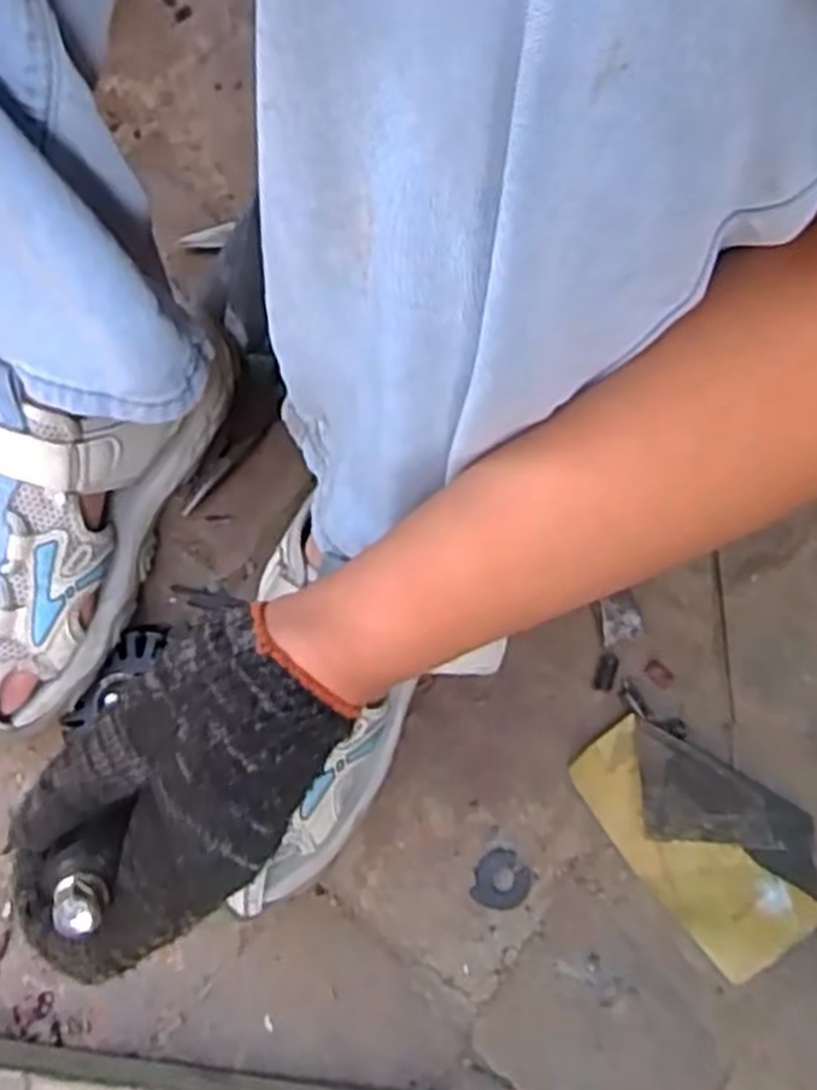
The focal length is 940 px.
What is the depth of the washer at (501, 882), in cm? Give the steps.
Endpoints: (473, 877), (534, 877)
Physical size ≈ 3.2 cm
Apparent size = 534 − 473 = 61 px
Distance = focal length × physical size / apparent size = 940 × 3.2 / 61 = 49.3 cm
